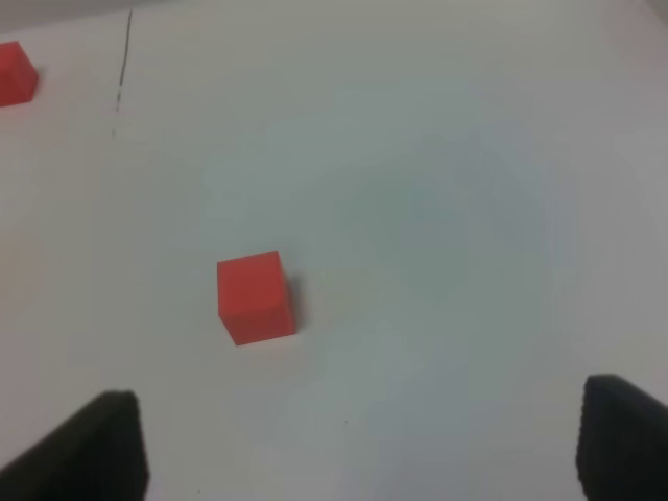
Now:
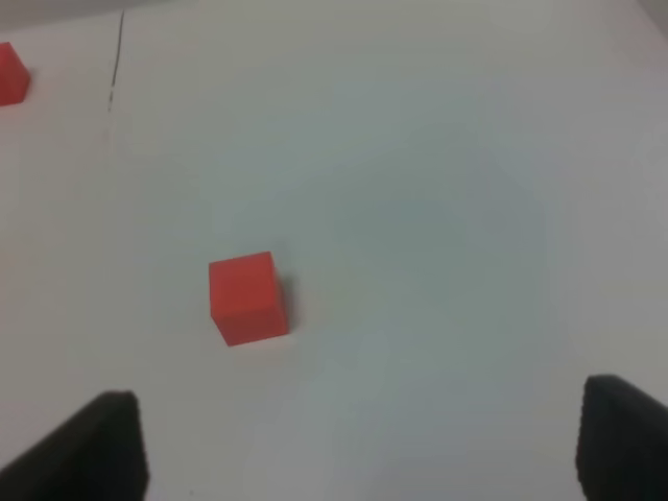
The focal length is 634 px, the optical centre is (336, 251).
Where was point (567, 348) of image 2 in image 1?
[576, 348]
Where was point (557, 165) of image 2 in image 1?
[566, 164]
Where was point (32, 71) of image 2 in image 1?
[40, 70]
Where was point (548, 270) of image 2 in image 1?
[557, 270]
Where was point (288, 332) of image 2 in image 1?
[296, 331]
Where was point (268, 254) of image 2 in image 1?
[276, 253]
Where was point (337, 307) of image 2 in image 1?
[345, 307]
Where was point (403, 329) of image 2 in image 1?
[411, 329]
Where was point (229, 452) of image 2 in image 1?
[236, 452]
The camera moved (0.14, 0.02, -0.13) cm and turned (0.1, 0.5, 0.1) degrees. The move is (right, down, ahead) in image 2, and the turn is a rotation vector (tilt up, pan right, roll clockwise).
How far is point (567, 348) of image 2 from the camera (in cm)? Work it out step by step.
In image 1: (576, 348)
Lens distortion: small
Without the rotation = (576, 348) rotated by (-0.1, -0.5, -0.1) degrees = (570, 348)
Shift in x = 570 − 567 = 3 px, too small to triangulate
Depth by eye ≈ 38.0 cm
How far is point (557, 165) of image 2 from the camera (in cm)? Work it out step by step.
In image 1: (566, 164)
Lens distortion: small
Without the rotation = (566, 164) rotated by (-0.1, -0.5, -0.1) degrees = (560, 165)
Shift in x = 560 − 557 = 3 px, too small to triangulate
Depth by eye ≈ 47.7 cm
